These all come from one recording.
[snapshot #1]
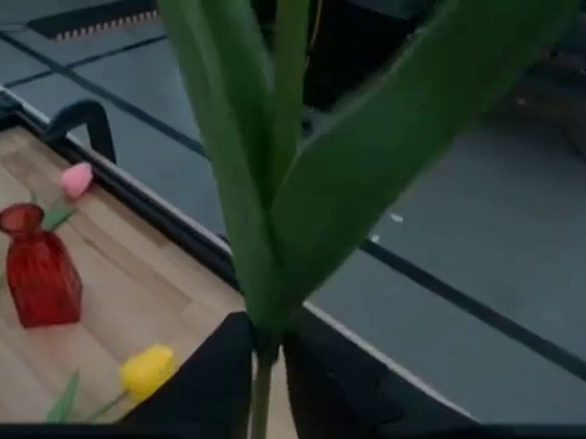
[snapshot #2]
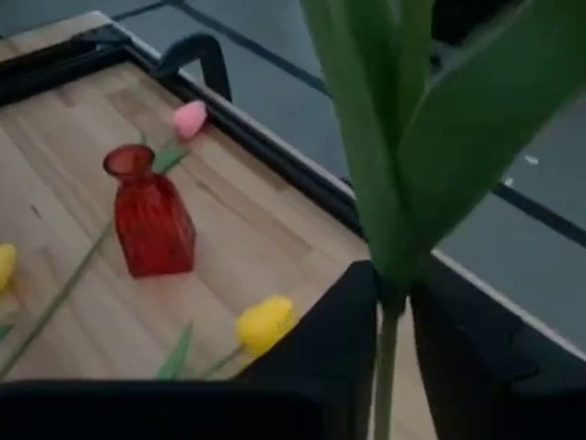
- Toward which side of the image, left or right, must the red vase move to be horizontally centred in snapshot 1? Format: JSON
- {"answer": "right"}
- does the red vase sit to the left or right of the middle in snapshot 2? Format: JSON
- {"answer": "left"}
